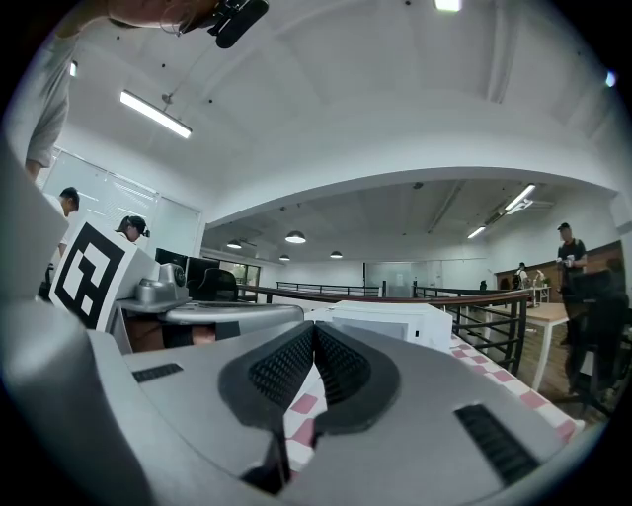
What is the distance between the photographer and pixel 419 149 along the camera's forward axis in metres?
1.19

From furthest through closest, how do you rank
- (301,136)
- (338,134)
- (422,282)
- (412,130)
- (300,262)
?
(300,262)
(422,282)
(301,136)
(338,134)
(412,130)

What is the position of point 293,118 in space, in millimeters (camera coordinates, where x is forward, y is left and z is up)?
(2085, 418, 2354)

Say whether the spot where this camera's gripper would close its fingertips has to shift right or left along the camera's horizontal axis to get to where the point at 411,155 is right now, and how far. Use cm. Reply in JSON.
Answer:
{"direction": "right", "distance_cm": 95.8}

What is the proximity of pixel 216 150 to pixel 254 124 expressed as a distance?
1220mm

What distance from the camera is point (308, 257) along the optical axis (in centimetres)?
656.4

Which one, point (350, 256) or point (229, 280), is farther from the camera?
point (350, 256)

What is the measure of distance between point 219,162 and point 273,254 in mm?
4110

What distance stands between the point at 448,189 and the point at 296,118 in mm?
3925

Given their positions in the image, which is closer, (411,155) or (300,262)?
(411,155)

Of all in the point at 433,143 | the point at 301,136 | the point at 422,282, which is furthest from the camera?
the point at 422,282

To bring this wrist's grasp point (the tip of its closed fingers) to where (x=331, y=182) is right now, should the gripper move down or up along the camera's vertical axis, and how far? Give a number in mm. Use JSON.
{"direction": "up", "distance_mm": 826}

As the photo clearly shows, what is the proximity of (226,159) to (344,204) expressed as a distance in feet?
11.07

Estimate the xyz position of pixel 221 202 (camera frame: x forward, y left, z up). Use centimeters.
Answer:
(274.1, 201.7, 105.3)

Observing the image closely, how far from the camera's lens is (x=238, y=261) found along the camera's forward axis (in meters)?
5.92

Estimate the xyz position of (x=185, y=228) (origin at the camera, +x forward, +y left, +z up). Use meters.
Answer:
(2.420, 2.679, 0.473)

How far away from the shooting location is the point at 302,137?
2015 millimetres

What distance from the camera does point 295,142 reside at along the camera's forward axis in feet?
6.76

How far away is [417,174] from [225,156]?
3.84 metres

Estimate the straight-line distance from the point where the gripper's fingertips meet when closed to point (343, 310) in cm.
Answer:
47.5

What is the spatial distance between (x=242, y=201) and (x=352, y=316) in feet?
8.36

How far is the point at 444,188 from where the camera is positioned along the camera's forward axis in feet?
9.74

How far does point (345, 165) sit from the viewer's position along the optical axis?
153.9 cm

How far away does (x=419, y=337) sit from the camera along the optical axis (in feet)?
1.32

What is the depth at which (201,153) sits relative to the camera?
101.04 inches

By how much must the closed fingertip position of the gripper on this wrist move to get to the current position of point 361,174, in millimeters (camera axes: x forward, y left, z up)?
(1306, -466, 859)
